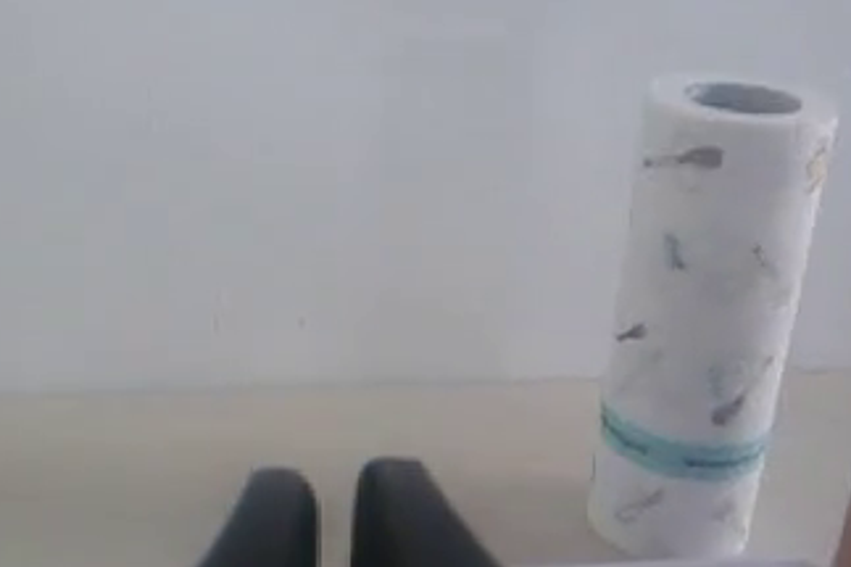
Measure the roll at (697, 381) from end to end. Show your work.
Real size ≈ 23.7 cm
Opposite edges: (669, 556), (745, 82)
Apparent size = √((745 − 669)² + (556 − 82)²) = 480 px
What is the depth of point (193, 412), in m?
0.774
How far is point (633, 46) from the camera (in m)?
0.745
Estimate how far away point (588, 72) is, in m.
0.747
